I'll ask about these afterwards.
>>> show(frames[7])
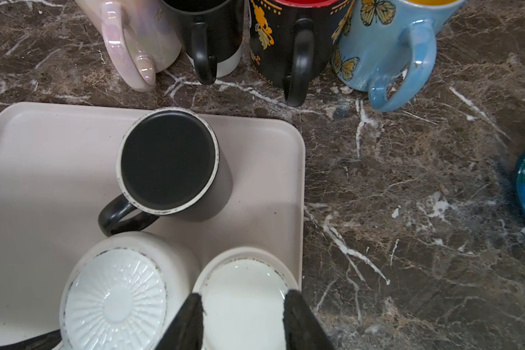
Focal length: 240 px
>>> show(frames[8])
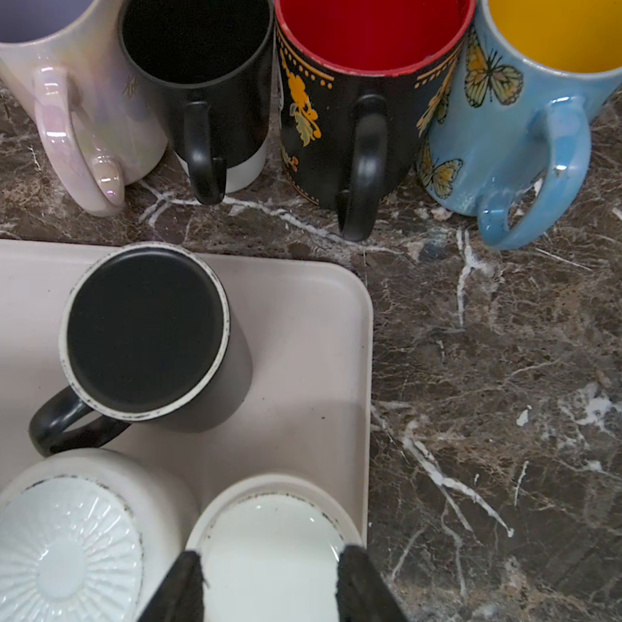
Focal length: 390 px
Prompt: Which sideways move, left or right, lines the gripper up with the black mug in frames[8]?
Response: left

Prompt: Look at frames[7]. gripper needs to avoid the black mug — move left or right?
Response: right

